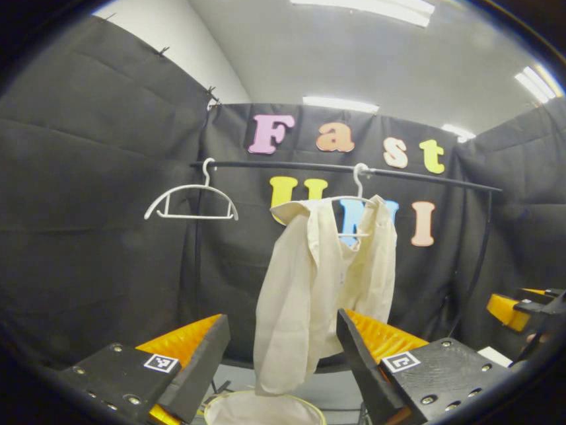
Q: dist point x=423, y=309 to the cream shirt at pixel x=321, y=287, in centimeters?
A: 118.9 centimeters.
Q: Distance of point x=121, y=316 from the lens, in centimeters?
A: 68.4 centimeters.
Q: How distant is point x=228, y=295 from point x=223, y=176, in centimeters?
A: 80.9 centimeters.
